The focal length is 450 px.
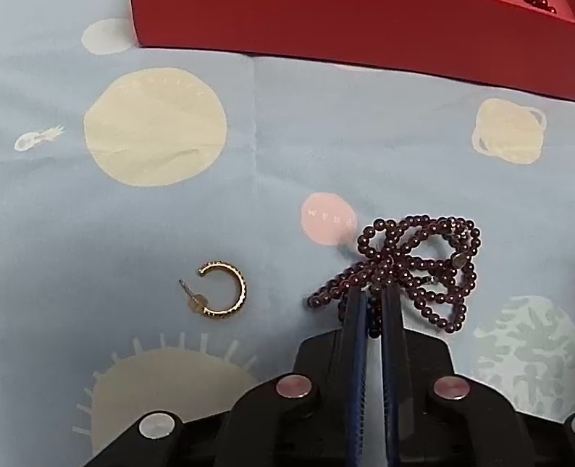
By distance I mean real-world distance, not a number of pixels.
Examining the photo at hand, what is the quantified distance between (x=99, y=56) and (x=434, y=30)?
13.4 centimetres

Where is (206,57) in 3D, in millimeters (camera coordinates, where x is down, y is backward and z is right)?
(-68, -165, -34)

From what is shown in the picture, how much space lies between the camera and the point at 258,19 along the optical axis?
148 mm

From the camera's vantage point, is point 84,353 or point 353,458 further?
point 84,353

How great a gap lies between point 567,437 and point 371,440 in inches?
2.96

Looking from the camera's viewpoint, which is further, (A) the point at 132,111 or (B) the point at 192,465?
(A) the point at 132,111

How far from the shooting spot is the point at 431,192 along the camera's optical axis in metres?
0.157

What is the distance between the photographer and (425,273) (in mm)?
143

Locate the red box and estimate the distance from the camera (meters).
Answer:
(373, 40), 0.156 meters

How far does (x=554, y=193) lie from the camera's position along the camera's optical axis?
16.4 centimetres

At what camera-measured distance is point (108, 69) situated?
158mm

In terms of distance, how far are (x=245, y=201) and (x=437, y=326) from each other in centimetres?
7.5

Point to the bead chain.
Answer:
[416,268]

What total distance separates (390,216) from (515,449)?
102mm

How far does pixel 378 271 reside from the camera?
5.50 inches

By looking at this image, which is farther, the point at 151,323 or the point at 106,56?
the point at 106,56

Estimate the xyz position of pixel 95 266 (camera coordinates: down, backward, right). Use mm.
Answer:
(12, -135, -62)

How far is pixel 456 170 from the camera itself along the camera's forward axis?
0.530ft

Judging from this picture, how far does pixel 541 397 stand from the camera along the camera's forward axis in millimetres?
134
